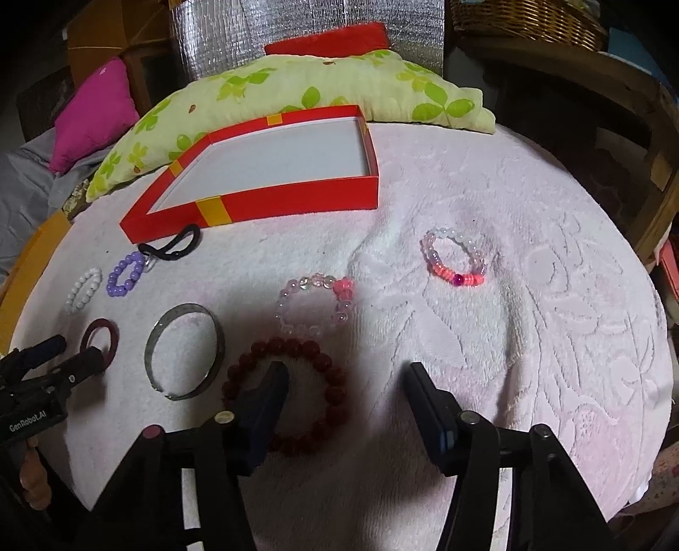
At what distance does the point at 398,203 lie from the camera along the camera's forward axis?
209mm

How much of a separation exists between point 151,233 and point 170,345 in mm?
144

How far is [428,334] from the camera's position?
0.135 metres

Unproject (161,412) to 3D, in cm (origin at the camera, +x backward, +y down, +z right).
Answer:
(-11.5, 6.7, -10.8)

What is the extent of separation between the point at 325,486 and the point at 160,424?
101 millimetres

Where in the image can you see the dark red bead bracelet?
(323, 360)

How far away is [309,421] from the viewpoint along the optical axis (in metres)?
0.113

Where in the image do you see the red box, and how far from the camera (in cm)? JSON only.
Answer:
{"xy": [297, 197], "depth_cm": 19.1}

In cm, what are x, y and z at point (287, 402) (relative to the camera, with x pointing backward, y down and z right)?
(-11.9, 5.0, -2.7)

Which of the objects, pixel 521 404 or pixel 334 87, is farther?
pixel 334 87

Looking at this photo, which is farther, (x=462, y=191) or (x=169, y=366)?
(x=462, y=191)

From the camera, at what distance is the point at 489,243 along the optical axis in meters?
0.177

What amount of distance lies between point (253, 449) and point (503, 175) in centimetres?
35.1

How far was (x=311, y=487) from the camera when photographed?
96 millimetres

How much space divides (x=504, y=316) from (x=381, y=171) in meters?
0.187

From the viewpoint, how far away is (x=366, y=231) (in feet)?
0.612

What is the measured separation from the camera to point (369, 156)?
0.232 m

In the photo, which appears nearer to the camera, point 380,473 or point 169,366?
point 380,473

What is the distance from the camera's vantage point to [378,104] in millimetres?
330
